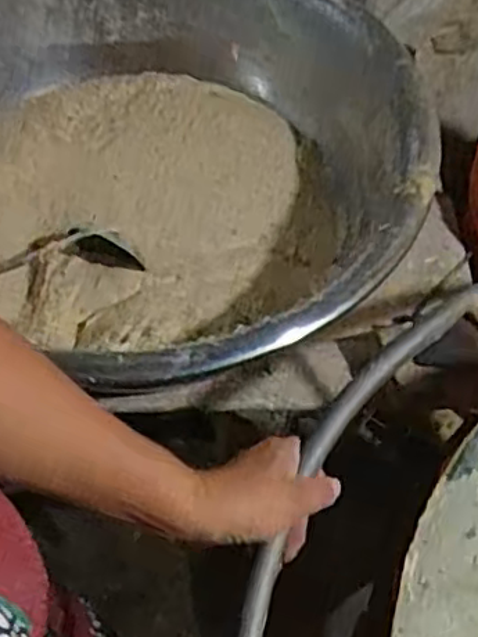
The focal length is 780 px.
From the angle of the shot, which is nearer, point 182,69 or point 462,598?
point 462,598

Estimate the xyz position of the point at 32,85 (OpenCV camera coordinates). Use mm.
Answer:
(-263, -296, 989)

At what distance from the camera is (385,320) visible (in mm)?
850

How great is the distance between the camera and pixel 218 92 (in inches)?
40.49

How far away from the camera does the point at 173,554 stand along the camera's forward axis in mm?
1288

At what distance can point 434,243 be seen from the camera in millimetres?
940

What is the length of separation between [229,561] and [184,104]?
72.9 centimetres

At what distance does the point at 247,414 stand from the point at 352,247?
0.751 feet

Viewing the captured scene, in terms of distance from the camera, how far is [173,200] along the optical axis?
0.927 meters

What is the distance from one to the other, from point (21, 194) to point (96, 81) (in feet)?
0.684

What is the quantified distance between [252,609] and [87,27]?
0.780m

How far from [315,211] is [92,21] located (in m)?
0.374

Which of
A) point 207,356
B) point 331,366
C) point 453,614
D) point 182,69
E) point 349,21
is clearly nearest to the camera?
point 453,614

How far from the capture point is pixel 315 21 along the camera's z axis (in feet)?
3.091

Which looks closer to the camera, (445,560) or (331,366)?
(445,560)

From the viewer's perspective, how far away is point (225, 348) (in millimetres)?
630

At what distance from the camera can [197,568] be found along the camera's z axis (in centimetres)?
128.6

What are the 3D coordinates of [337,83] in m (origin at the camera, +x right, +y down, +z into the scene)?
(0.113, -0.271, 0.925)

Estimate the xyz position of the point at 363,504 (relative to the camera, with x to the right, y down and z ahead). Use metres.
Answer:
(0.212, 0.319, 1.332)

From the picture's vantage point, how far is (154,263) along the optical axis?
0.874m

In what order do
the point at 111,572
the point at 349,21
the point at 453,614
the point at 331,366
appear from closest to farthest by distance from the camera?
the point at 453,614 < the point at 331,366 < the point at 349,21 < the point at 111,572

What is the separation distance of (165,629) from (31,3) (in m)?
0.973

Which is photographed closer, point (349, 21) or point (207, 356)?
point (207, 356)
